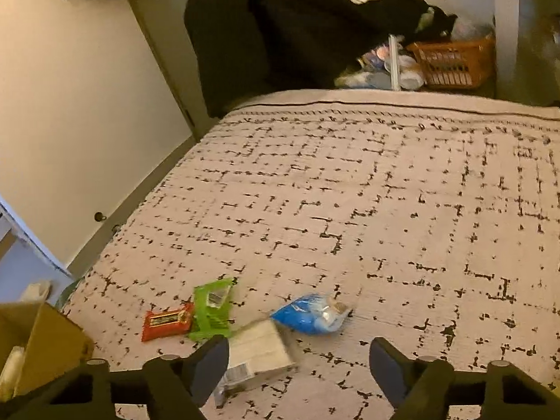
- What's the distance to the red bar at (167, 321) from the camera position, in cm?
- about 31 cm
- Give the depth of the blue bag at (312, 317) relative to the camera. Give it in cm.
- about 25 cm
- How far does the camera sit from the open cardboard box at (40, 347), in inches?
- about 10 in
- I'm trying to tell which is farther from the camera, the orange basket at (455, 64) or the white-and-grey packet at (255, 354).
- the orange basket
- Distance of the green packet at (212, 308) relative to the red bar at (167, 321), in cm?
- about 5 cm
